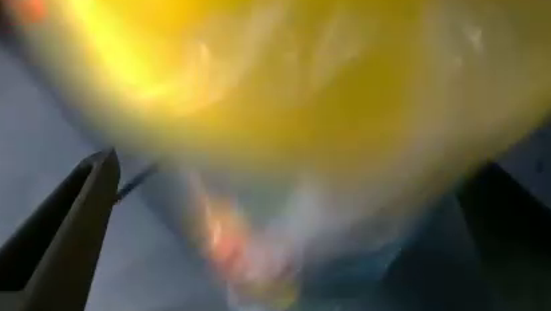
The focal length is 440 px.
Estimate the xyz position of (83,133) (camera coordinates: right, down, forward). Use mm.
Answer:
(-125, -14, 281)

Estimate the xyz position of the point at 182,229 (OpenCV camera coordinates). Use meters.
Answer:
(-0.053, 0.043, 0.247)

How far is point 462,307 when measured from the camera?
0.737 ft

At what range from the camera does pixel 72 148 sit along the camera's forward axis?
0.275m

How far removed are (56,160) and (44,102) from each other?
0.049 meters

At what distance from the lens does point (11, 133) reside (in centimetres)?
28.1

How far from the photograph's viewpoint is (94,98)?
0.968ft

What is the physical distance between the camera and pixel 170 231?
24.7 cm

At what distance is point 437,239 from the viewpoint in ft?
0.797

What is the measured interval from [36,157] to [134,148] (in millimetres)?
63

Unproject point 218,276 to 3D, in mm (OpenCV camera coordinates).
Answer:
(-31, 66, 234)

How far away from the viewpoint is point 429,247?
0.788 feet

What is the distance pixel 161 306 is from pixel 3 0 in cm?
27.9

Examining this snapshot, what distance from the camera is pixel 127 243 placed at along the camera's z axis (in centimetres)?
24.3

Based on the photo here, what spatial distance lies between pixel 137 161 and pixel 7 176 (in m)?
0.082

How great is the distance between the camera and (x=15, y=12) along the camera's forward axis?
1.100 ft
